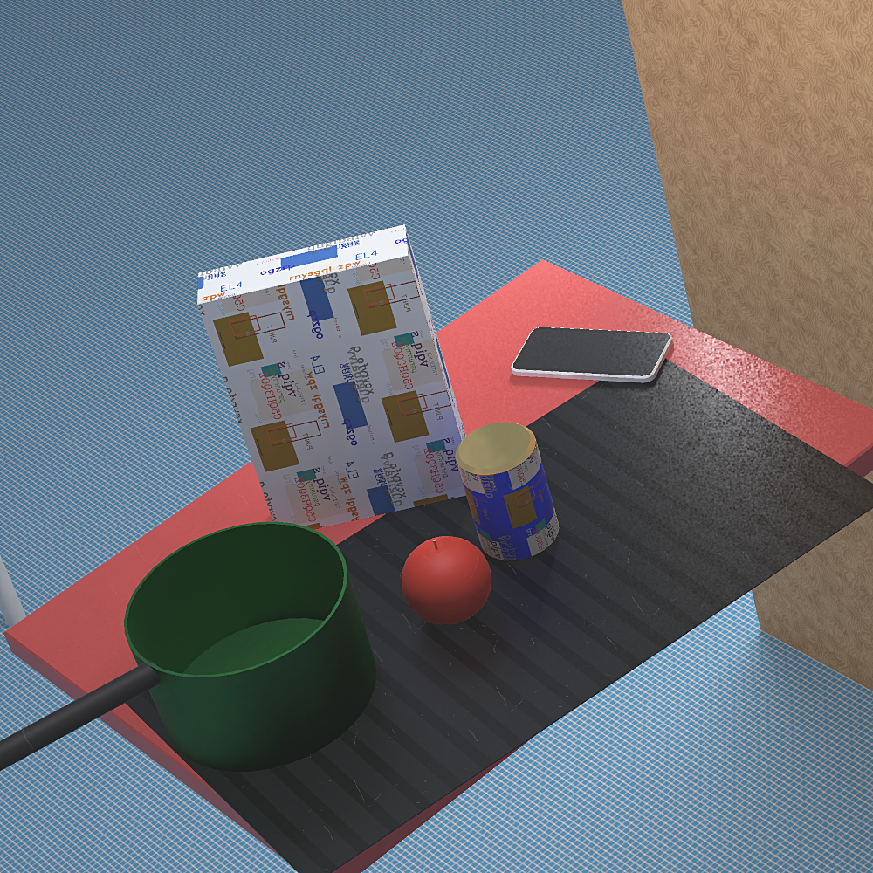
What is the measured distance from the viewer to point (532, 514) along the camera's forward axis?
249.6 centimetres

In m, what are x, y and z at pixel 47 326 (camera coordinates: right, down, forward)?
(-0.605, -0.172, 4.319)

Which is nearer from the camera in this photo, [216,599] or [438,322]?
[216,599]

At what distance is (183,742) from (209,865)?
919 mm

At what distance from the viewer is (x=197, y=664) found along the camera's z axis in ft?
8.238

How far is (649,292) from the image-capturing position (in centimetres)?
400.9

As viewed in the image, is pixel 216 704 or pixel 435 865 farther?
pixel 435 865

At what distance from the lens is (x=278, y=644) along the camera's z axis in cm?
250.6

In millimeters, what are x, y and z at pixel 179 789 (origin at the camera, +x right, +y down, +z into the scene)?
(-315, 433, 3406)

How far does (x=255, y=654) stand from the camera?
2503 mm

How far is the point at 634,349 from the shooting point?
8.951 feet

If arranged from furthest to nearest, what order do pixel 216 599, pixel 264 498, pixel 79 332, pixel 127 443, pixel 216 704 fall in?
pixel 79 332
pixel 127 443
pixel 264 498
pixel 216 599
pixel 216 704

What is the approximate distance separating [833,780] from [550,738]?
0.356 metres

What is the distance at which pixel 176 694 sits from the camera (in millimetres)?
2351

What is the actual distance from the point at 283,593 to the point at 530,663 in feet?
0.815

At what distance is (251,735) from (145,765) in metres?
1.126

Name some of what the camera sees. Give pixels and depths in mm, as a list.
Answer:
- can (507,491): 2473 mm
- box (336,379): 2532 mm

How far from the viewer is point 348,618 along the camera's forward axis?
2375 millimetres
